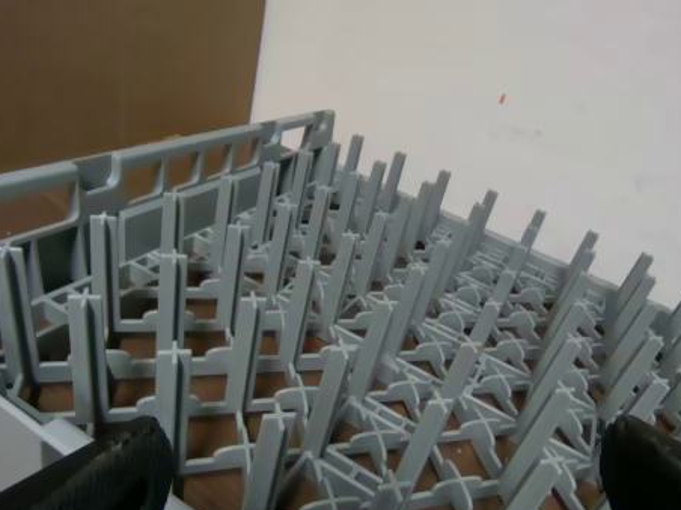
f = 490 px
Determine whether the grey dish rack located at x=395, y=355 is within 60cm of the end-effector fingertips. Answer yes or no.
=> yes
